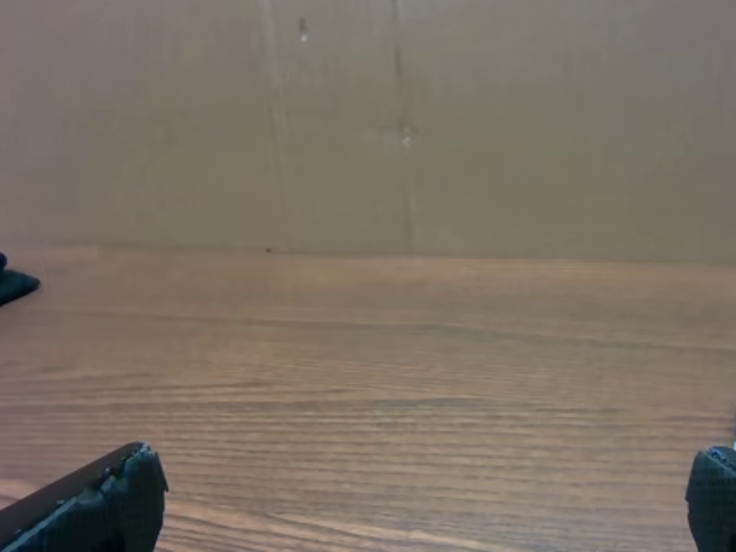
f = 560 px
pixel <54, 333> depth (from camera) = 568 mm
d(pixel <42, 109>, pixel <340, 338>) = 501 mm
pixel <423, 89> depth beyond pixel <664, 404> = 198 mm
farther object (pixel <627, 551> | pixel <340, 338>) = Pixel <340, 338>
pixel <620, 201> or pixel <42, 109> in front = Pixel <620, 201>
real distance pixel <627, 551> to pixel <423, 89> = 454 mm
